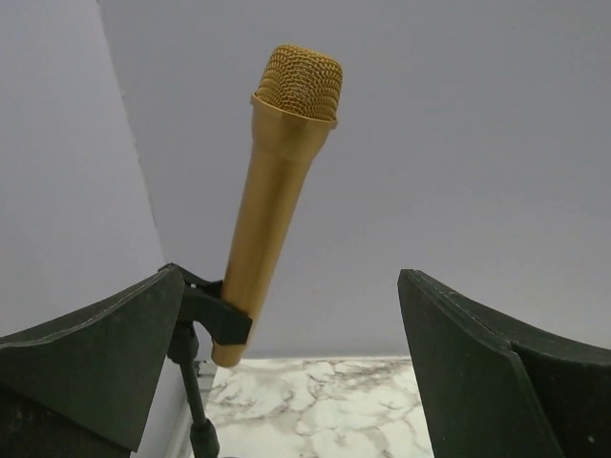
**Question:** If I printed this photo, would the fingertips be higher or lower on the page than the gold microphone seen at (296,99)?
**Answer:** The fingertips are lower in the photo.

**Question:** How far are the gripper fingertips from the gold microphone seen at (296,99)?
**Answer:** That's about 0.09 m.

